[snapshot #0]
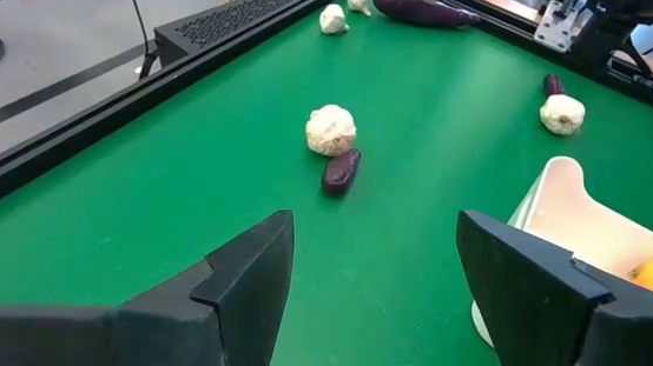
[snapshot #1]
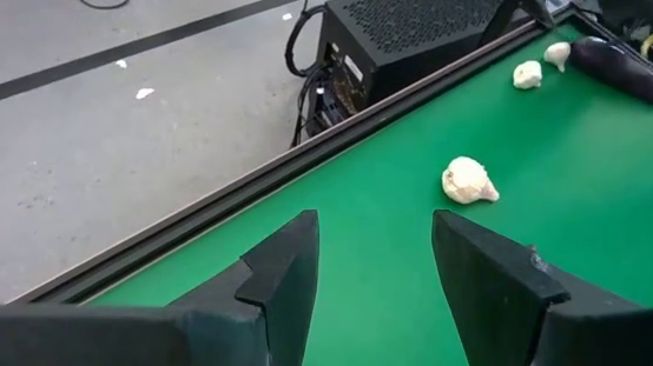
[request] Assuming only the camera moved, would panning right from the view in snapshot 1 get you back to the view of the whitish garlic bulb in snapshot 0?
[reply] Yes
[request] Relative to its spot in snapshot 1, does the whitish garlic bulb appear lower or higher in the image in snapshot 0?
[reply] Higher
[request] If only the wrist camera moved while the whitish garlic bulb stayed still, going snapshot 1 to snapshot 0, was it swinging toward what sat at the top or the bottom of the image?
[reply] The bottom
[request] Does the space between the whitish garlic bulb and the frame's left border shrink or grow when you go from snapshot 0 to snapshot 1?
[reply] Grow
